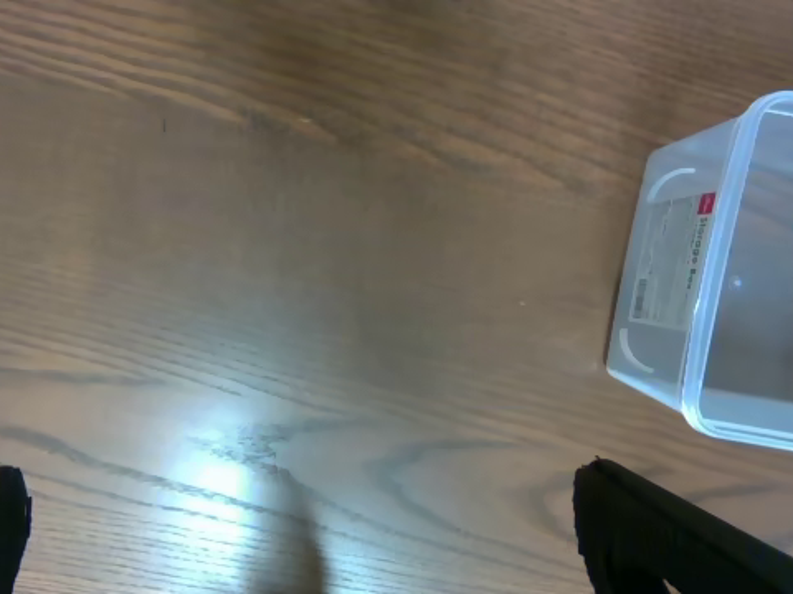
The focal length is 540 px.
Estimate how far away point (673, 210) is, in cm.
32.5
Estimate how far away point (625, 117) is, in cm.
36.9
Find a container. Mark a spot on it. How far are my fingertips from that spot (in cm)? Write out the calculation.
Where the fingertips would meet: at (314, 488), depth: about 9.5 cm
Container: at (729, 319), depth: about 38.4 cm
Ahead = object depth - fingertip depth = 38.4 - 9.5 = 28.9 cm
Right of the fingertips: about 29.7 cm
Down from the fingertips: about -1.9 cm
Total distance = sqrt(ahead^2 + right^2 + down^2) = sqrt(28.9^2 + 29.7^2 + (-1.9)^2) = 41.5 cm
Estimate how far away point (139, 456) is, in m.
0.368
